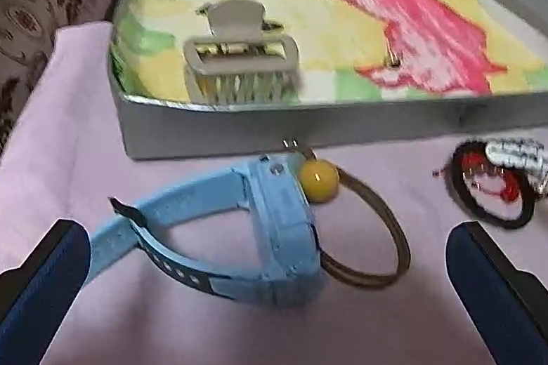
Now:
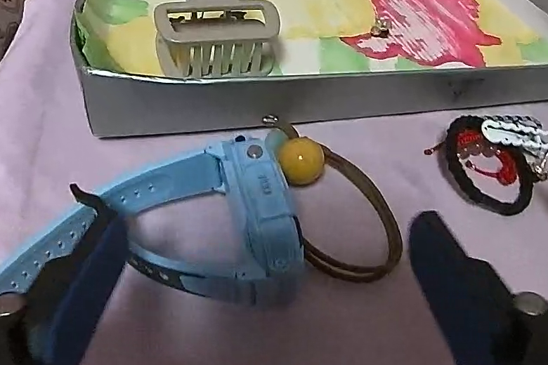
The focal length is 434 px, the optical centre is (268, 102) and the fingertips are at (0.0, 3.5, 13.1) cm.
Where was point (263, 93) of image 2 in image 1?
[283, 119]
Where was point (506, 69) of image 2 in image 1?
[511, 95]
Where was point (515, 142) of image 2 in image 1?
[517, 163]
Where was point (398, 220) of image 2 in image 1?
[407, 233]
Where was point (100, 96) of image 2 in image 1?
[135, 121]
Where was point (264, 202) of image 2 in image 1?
[286, 212]
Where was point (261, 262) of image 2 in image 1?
[283, 266]
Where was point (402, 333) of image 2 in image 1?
[410, 335]
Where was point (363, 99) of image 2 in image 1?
[375, 125]
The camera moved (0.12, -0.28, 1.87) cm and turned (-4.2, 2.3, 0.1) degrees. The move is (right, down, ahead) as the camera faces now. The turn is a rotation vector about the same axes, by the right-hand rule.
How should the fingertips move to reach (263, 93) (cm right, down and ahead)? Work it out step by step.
In image 1: (283, 119)
Lens distortion: small
Corrected for the turn = (283, 119) rotated by (4.2, -2.3, -0.1) degrees = (266, 87)
Parallax in y = 87 - 93 = -6 px, too small to triangulate
Depth ≈ 17.7 cm
Right of the camera = (x - centre x) × depth / focal length = (263 - 268) × 17.7 / 434 = -0.2 cm
Down from the camera = (y - centre y) × depth / focal length = (93 - 102) × 17.7 / 434 = -0.4 cm
Offset = (right, down, depth) - fingertips = (-0.2, -0.4, 17.7) - (0.0, 3.5, 13.1) = (-0.2, -3.9, 4.6) cm
Between the fingers? no
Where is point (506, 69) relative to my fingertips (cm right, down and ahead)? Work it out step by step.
In image 1: (511, 95)
Lens distortion: significant, but it mostly cancels in the depth
Corrected for the turn = (511, 95) rotated by (4.2, -2.3, -0.1) degrees = (489, 63)
Parallax in x = 489 - 506 = -17 px
Pixels from centre = 489 - 268 = 221 px
Depth = (focal length × move right - pixels from centre × move ahead) / parallax = (434 × 0.12 - 221 × 1.87) / (-17) = (52.08 - 413.27) / (-17) = -361.19 / (-17) = 21.2 cm
Right of the camera ≈ 13.0 cm
Down from the camera ≈ -1.9 cm
Offset = (right, down, depth) - fingertips = (13.0, -1.9, 21.2) - (0.0, 3.5, 13.1) = (13.0, -5.4, 8.1) cm
Between the fingers? no
